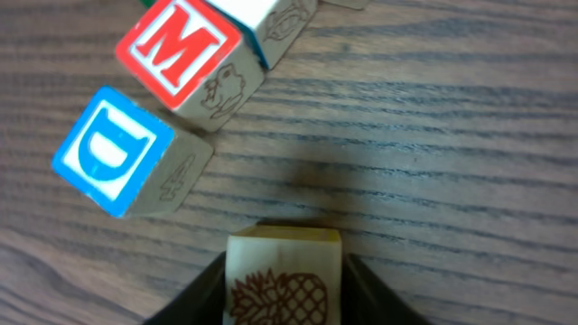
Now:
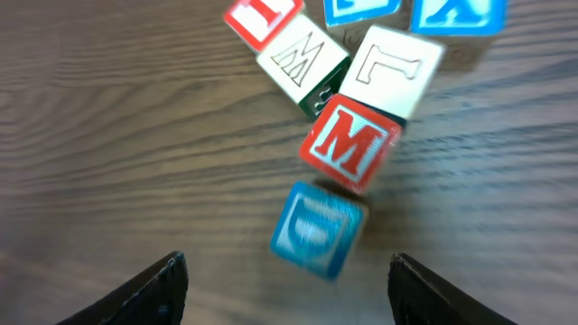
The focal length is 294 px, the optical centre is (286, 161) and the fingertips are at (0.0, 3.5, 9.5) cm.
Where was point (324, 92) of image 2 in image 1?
out of view
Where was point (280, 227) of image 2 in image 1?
[71, 140]
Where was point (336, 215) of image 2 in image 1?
[144, 133]
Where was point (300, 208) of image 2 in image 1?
[101, 120]
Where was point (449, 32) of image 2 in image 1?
out of view
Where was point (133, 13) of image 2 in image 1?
out of view
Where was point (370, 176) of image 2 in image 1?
[193, 90]
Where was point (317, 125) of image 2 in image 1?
[145, 19]
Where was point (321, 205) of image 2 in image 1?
[128, 120]
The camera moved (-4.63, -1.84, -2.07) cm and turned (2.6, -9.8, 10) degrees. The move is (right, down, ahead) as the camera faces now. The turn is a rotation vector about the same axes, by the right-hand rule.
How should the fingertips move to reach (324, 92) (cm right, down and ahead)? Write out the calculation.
Same point in image 1: out of view, so can't triangulate
Depth by eye ≈ 13.0 cm
Right of the camera = (x − centre x) × depth / focal length = (324 − 286) × 13.0 / 294 = 1.7 cm
Down from the camera = (y − centre y) × depth / focal length = (92 − 161) × 13.0 / 294 = -3.1 cm
Offset = (right, down, depth) − fingertips = (1.7, -3.1, 13.0) − (0.0, 3.5, 9.5) = (1.7, -6.6, 3.5) cm
Between the fingers? no
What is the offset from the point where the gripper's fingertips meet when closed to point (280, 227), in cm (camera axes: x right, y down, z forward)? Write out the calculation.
Same point in image 1: (71, 140)
Lens distortion: small
Corrected for the turn = (71, 140) rotated by (-2.6, 9.8, -10) degrees = (141, 185)
Parallax in x = 141 − 280 = -139 px
Pixels from centre = 141 − 286 = -145 px
Depth = (focal length × move right − pixels from centre × move ahead) / parallax = (294 × (-4.63) − (-145) × (-2.07)) / (-139) = (-1361.22 − 300.15) / (-139) = -1661.37 / (-139) = 12.0 cm
Right of the camera = (x − centre x) × depth / focal length = (280 − 286) × 12.0 / 294 = -0.2 cm
Down from the camera = (y − centre y) × depth / focal length = (227 − 161) × 12.0 / 294 = 2.7 cm
Offset = (right, down, depth) − fingertips = (-0.2, 2.7, 12.0) − (0.0, 3.5, 9.5) = (-0.2, -0.8, 2.5) cm
Between the fingers? no
